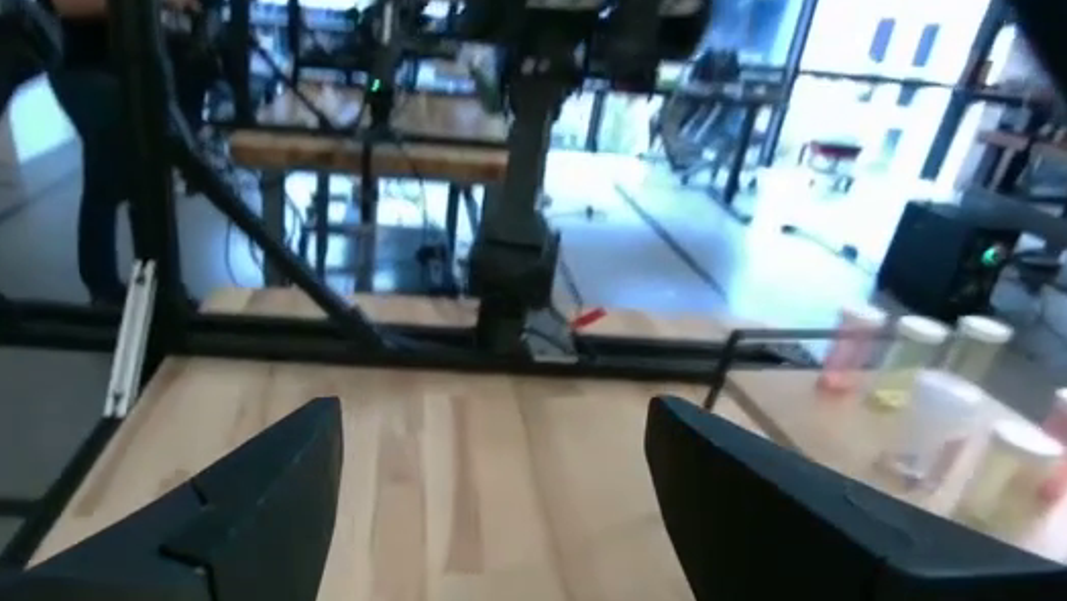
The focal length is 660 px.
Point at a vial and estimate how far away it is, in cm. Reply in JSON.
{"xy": [921, 333], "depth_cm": 44.9}
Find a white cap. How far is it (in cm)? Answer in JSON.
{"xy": [978, 326], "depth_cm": 46.4}
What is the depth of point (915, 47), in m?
4.023
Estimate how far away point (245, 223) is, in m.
0.640
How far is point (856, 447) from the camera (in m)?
0.400
